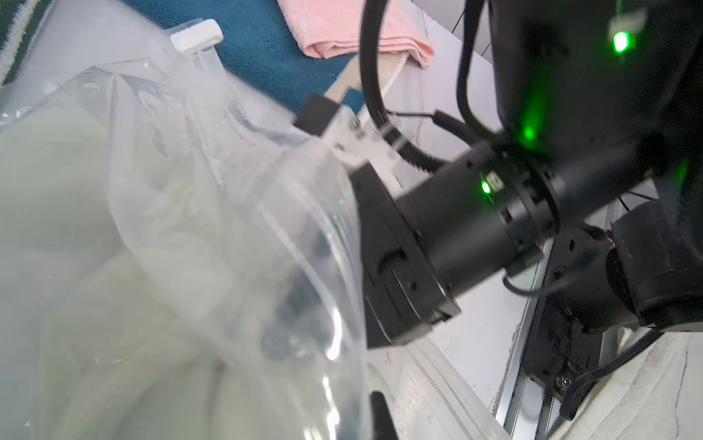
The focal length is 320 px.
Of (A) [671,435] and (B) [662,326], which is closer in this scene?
(B) [662,326]

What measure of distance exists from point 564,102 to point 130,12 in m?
0.380

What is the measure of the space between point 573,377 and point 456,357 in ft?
0.368

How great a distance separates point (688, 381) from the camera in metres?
0.314

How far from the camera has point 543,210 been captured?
0.420 ft

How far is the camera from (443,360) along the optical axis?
27.1 cm

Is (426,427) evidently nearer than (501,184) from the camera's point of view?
No

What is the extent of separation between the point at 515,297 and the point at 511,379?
73mm

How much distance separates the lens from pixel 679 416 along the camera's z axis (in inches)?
11.76

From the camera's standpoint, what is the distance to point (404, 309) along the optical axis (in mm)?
128

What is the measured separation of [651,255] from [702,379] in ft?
0.676

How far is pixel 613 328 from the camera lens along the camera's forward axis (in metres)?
0.325

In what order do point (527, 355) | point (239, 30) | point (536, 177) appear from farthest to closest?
point (239, 30) → point (527, 355) → point (536, 177)

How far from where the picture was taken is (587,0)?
7.6cm

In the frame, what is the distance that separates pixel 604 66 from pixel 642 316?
0.815ft

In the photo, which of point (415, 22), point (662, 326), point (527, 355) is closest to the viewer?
point (662, 326)

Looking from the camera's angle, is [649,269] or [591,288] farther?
[591,288]

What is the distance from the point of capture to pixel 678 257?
0.218 meters

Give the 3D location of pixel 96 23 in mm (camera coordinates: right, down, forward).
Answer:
(-231, -167, 296)

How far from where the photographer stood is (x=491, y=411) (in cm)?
26.6

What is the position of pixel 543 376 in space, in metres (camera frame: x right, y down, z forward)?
(0.169, 0.129, 0.280)

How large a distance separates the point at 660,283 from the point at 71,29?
1.676 ft

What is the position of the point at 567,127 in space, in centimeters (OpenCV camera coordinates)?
(7.2, -2.9, 10.7)
